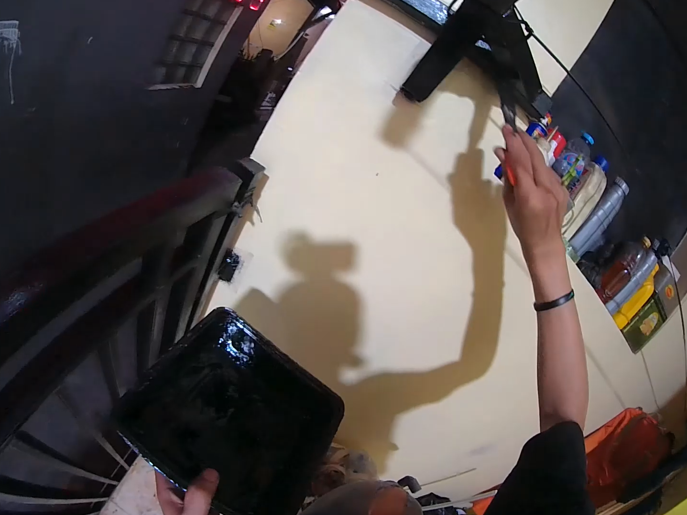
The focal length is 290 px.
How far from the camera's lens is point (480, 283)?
512 millimetres

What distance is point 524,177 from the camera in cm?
25.7

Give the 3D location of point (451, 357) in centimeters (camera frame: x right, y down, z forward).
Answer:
(24.3, 22.6, 60.4)

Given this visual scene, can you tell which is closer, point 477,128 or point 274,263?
point 477,128

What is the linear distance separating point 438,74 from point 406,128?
120mm

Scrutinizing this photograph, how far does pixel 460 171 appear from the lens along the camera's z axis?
420mm

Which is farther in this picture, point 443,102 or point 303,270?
point 303,270

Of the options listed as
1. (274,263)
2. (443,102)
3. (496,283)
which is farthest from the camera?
(274,263)

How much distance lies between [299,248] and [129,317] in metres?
0.333

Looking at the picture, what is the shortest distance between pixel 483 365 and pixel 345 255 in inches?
16.36

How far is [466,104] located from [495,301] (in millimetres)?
370

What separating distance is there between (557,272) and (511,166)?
0.146 meters

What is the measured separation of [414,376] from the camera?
65.0cm

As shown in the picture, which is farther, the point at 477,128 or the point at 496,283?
the point at 496,283

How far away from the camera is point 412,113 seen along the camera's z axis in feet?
1.292

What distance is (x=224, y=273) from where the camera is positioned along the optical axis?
1.971ft

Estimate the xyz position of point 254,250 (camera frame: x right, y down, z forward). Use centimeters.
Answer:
(-17.8, -1.4, 56.8)

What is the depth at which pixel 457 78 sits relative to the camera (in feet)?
1.154

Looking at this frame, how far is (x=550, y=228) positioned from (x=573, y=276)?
0.860 ft

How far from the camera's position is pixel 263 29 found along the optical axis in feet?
17.045

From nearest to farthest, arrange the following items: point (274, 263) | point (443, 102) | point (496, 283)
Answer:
point (443, 102), point (496, 283), point (274, 263)

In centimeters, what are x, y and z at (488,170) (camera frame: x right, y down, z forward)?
(22.8, -13.4, 40.7)

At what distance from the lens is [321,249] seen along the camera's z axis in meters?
0.545
